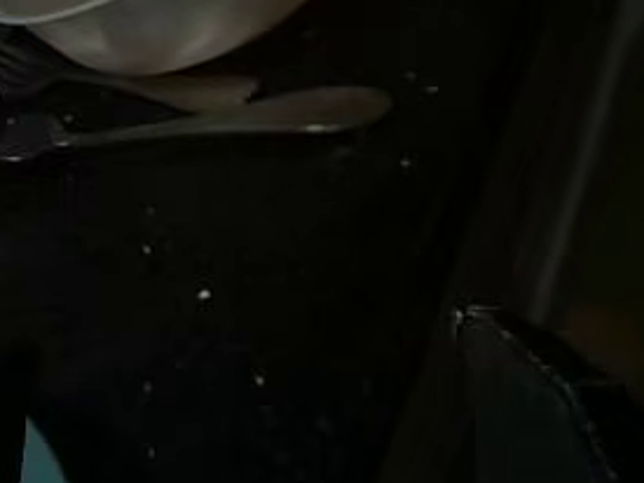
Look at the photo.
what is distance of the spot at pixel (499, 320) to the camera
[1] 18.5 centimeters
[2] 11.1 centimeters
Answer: 2
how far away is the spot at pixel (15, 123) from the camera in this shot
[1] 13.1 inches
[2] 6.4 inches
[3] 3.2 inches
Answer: 1
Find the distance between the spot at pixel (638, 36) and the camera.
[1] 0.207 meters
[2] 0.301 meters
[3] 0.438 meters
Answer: 2
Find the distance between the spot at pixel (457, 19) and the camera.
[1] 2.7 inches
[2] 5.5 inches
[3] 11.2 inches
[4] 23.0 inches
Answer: 3
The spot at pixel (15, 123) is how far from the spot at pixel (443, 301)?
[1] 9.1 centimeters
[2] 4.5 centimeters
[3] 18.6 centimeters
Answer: 3
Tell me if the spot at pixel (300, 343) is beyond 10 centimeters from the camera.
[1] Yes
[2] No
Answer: 1
